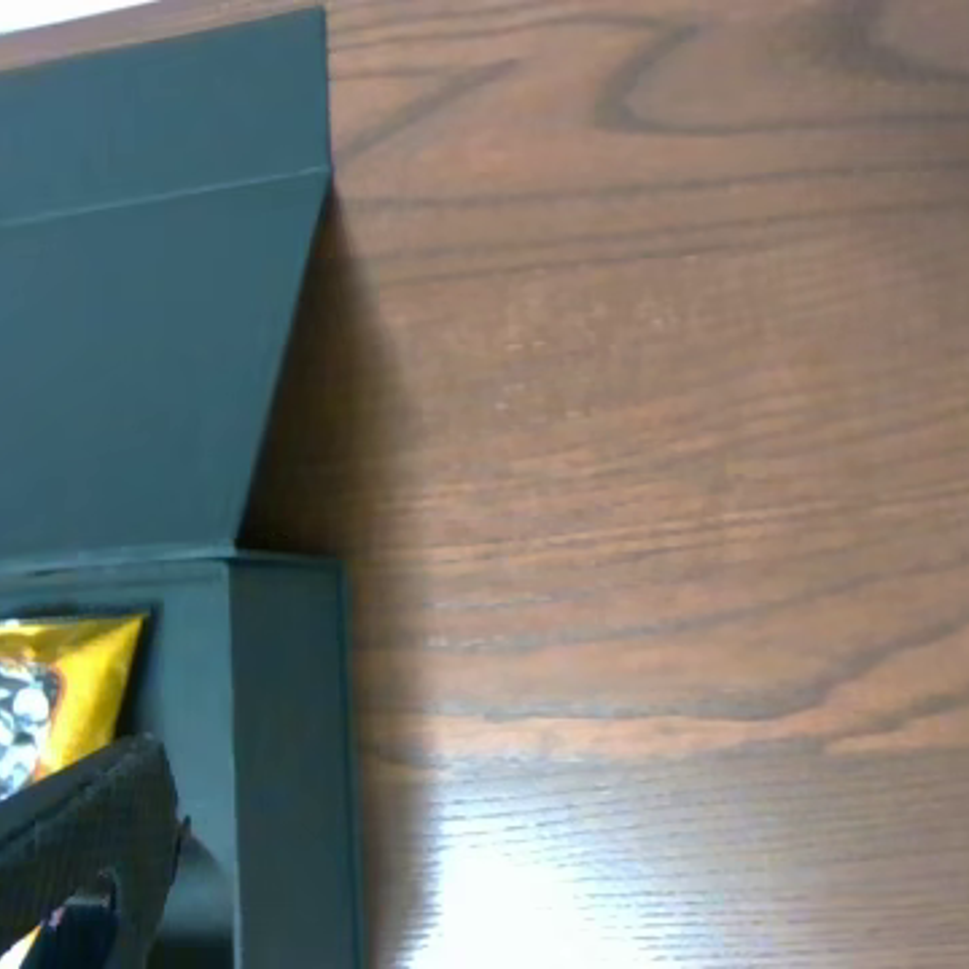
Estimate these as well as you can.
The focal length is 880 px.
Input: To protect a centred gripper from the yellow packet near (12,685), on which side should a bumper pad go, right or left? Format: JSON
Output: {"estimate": "left"}
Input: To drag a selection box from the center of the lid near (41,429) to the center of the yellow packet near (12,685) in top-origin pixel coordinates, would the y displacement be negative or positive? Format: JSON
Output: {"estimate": "positive"}
